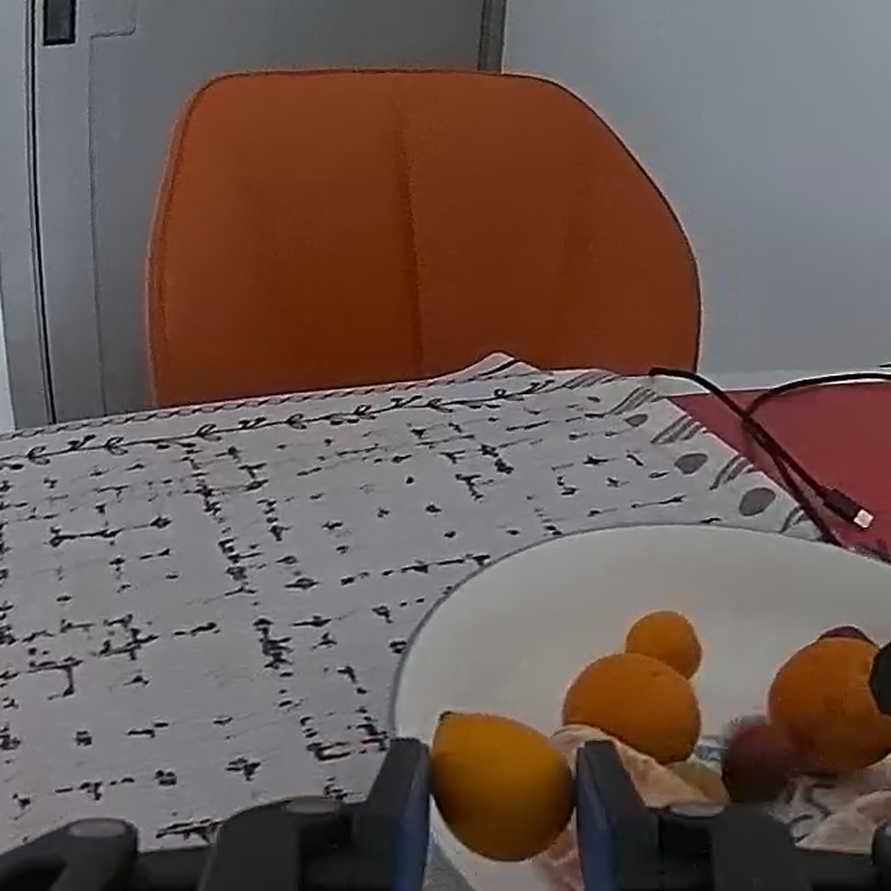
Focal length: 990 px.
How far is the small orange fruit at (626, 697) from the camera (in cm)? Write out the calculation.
True size: about 3.6 cm
Edges: (576, 677), (700, 727)
Apparent size = sqrt((700 - 576)^2 + (727 - 677)^2) = 134 px
Distance from the camera = focal length * true size / apparent size = 990 * 3.6 / 134 = 26.6 cm
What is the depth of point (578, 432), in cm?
47.4
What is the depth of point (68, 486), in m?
0.40
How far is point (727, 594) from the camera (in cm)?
32.8
